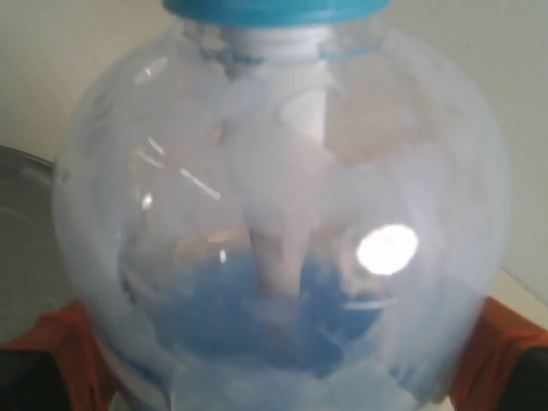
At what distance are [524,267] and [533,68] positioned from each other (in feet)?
0.582

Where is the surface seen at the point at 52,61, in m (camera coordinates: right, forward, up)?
(-0.201, 0.388, 0.116)

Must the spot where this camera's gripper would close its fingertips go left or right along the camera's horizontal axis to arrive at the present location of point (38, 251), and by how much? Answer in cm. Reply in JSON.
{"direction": "left", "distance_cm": 13.6}

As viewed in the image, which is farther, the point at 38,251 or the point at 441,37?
the point at 441,37

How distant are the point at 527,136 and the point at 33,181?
0.383 meters

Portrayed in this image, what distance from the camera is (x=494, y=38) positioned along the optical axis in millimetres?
363

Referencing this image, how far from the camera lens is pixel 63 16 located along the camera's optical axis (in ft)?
1.454

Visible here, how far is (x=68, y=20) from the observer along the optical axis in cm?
44.3

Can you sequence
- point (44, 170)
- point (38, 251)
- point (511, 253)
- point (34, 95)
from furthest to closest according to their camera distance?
point (511, 253)
point (34, 95)
point (44, 170)
point (38, 251)

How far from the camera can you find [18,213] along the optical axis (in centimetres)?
25.7

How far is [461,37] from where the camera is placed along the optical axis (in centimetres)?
38.2

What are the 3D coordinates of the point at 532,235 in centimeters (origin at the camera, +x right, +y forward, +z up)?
(23.1, 38.0, -4.2)

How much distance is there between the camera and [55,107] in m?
0.353

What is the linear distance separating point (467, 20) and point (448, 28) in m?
0.018

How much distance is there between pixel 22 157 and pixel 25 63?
13.8 centimetres

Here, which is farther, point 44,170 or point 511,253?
point 511,253

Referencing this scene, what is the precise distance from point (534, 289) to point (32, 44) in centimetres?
51.1

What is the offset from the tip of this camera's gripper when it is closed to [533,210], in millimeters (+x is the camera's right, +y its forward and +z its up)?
(227, 254, 15)

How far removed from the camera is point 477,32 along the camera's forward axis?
372 mm

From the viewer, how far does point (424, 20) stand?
39.8cm

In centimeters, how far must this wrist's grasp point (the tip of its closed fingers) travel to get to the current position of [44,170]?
22.7

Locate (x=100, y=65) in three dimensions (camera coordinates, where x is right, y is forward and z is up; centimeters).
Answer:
(-16.9, 41.8, 12.1)

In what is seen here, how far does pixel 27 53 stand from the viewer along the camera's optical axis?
38.0 cm

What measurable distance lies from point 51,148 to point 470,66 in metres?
0.359

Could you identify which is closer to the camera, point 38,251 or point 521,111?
point 38,251

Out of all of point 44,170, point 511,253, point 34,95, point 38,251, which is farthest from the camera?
point 511,253
